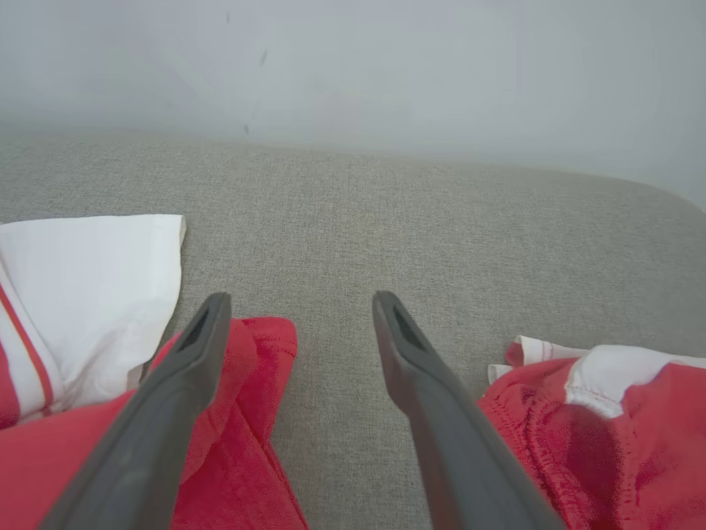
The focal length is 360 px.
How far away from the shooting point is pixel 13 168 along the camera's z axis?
0.254 meters

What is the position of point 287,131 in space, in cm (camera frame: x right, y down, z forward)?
(-7.7, -15.8, 42.0)

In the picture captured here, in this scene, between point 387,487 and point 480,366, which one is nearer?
point 387,487

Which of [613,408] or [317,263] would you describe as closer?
[613,408]

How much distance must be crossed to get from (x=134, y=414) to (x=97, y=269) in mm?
178

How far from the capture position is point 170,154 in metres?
0.291

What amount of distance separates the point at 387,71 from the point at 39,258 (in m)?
0.332

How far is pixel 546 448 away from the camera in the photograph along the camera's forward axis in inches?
6.45

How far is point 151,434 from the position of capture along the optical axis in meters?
0.060

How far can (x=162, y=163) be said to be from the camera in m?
0.282

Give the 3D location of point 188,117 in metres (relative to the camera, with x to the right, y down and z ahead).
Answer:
(-0.194, -0.175, 0.407)

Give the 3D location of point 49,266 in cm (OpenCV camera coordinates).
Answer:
(-17.9, 0.1, 19.2)

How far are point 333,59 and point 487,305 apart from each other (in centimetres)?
27.2

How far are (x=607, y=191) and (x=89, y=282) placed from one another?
420 millimetres

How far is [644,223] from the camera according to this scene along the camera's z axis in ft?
1.081

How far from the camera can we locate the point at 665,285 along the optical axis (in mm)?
287

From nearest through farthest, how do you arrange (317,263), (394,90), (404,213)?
(317,263), (404,213), (394,90)

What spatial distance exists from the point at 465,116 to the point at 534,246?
0.187 meters

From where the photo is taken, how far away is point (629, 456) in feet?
0.504

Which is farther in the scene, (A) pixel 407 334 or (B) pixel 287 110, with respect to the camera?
(B) pixel 287 110

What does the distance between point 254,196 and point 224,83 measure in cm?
18.5

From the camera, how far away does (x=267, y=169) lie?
293 millimetres

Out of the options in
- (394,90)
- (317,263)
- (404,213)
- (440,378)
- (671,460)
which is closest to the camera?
(440,378)
